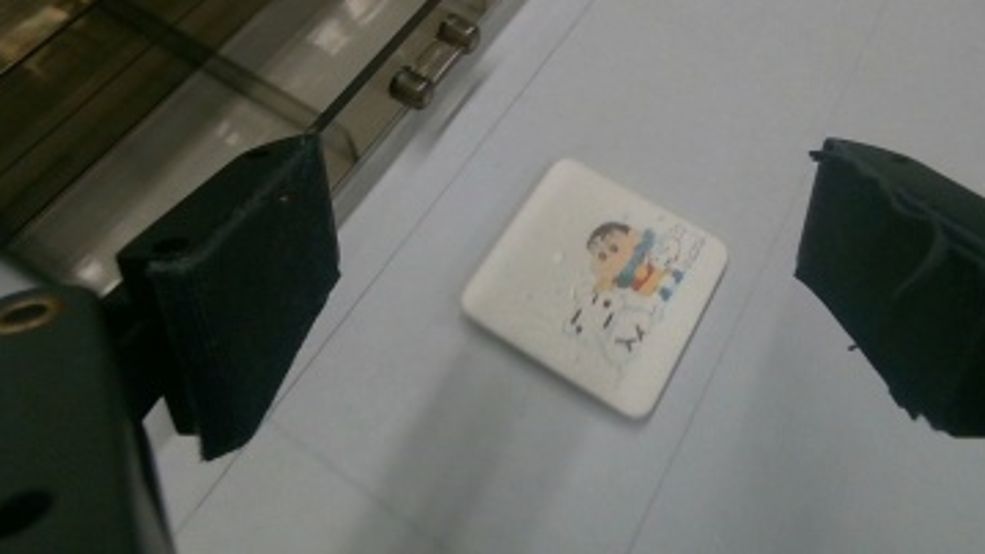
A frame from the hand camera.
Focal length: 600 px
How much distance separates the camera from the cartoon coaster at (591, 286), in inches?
~6.5 in.
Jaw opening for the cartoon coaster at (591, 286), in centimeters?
~5.7 cm.
